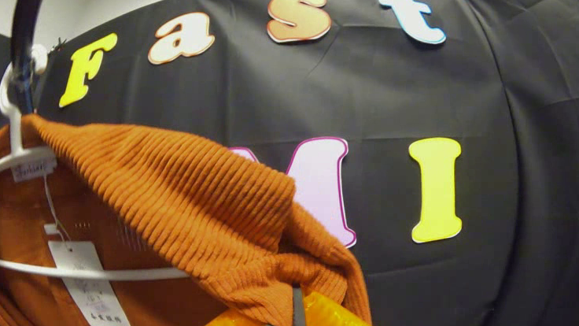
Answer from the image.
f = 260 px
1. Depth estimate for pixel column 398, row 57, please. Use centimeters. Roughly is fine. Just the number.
62
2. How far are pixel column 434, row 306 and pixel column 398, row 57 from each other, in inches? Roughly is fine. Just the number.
32
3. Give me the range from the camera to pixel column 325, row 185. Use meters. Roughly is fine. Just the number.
0.57
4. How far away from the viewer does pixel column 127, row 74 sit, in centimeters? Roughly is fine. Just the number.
67
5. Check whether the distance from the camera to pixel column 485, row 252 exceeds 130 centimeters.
No
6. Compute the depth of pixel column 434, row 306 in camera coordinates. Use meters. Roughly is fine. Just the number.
0.50
